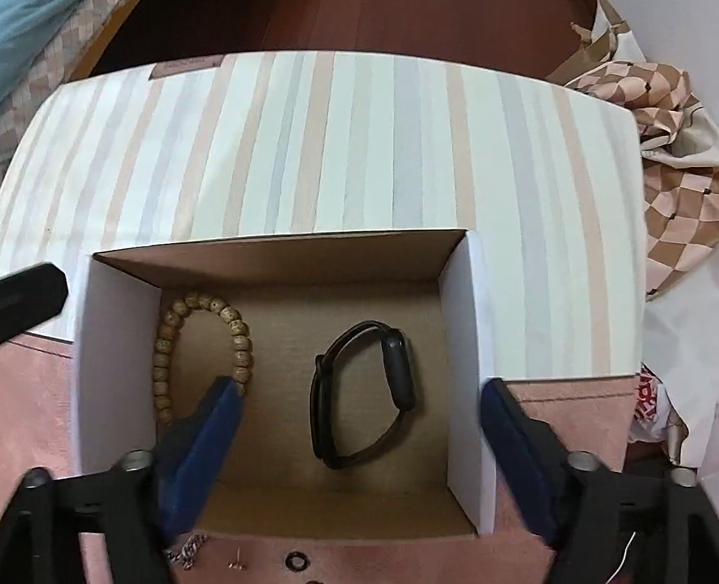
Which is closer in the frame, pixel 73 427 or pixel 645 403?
pixel 73 427

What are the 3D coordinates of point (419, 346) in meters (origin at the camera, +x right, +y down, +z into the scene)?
(0.032, 0.029, 0.203)

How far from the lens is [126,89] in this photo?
0.27 m

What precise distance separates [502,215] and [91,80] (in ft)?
1.33

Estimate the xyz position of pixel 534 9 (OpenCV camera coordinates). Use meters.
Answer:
(0.538, -0.857, 0.845)

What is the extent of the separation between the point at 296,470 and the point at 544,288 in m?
0.17

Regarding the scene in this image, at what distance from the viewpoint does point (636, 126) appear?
237 mm

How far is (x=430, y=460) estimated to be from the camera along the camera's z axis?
0.19 meters

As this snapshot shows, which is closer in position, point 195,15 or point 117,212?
point 117,212

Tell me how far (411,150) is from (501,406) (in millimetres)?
182

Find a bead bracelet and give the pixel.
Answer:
(202,349)

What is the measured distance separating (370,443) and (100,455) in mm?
141

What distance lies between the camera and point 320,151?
0.24m

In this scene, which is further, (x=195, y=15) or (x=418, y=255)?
(x=195, y=15)

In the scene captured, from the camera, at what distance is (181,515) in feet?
0.22

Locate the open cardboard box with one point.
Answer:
(464, 356)

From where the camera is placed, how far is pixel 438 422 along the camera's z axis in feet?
0.64

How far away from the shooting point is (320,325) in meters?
0.21

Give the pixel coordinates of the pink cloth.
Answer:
(25, 419)

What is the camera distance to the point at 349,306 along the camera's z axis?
0.690 ft

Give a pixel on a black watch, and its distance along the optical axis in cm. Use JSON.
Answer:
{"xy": [364, 397], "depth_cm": 19.8}
